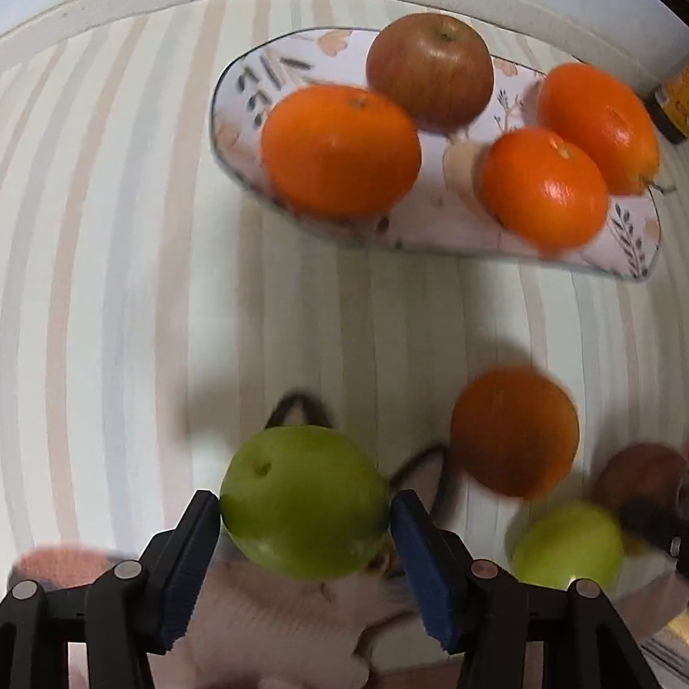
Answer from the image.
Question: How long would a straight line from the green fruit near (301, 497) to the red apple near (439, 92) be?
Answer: 0.175 m or so.

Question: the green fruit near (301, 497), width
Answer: 0.052 m, roughly.

